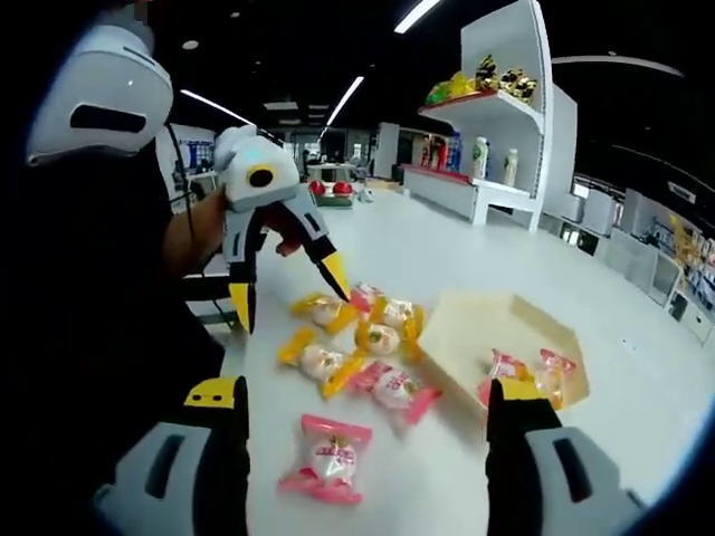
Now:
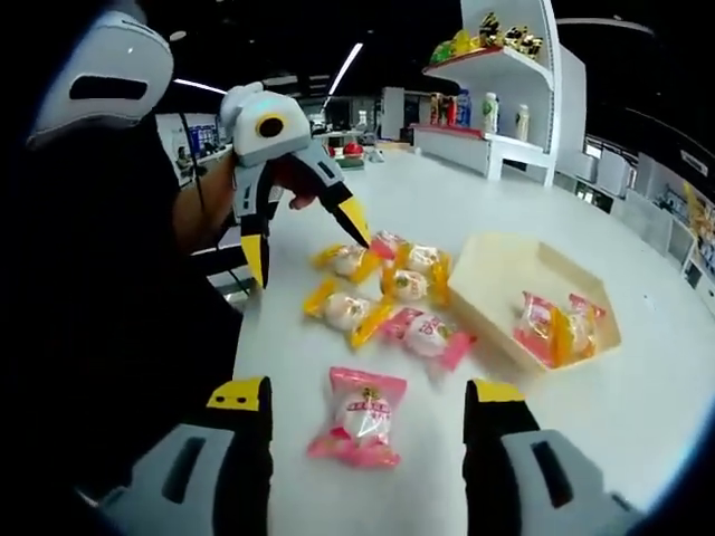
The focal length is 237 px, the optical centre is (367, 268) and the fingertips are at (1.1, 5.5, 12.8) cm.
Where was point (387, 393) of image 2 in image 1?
[353, 441]
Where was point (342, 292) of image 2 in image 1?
[317, 344]
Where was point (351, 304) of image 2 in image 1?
[325, 356]
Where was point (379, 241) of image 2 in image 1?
[357, 294]
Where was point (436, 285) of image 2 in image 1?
[407, 341]
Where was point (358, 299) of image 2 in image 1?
[332, 352]
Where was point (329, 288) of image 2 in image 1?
[306, 338]
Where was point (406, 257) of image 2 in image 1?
[381, 311]
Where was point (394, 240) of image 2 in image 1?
[372, 293]
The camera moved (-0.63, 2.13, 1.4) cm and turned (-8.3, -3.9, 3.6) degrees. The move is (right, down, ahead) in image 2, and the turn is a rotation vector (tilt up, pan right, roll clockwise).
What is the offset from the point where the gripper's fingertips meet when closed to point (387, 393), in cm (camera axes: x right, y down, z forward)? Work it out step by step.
In image 1: (353, 441)
Lens distortion: too large to triangulate
Estimated depth ≈ 13.3 cm
Right of the camera ≈ 1.2 cm
Down from the camera ≈ 7.8 cm
From the fingertips = (right, down, depth) - fingertips = (1.2, 7.8, 13.3) - (1.1, 5.5, 12.8) = (0.1, 2.3, 0.5) cm
Between the fingers? no
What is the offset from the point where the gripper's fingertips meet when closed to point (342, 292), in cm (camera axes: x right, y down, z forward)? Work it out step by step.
In image 1: (317, 344)
Lens distortion: too large to triangulate
Estimated depth ≈ 20.6 cm
Right of the camera = (x - centre x) * depth / focal length = (342 - 367) * 20.6 / 237 = -2.2 cm
Down from the camera = (y - centre y) * depth / focal length = (292 - 268) * 20.6 / 237 = 2.1 cm
From the fingertips = (right, down, depth) - fingertips = (-2.2, 2.1, 20.6) - (1.1, 5.5, 12.8) = (-3.3, -3.4, 7.8) cm
Between the fingers? no
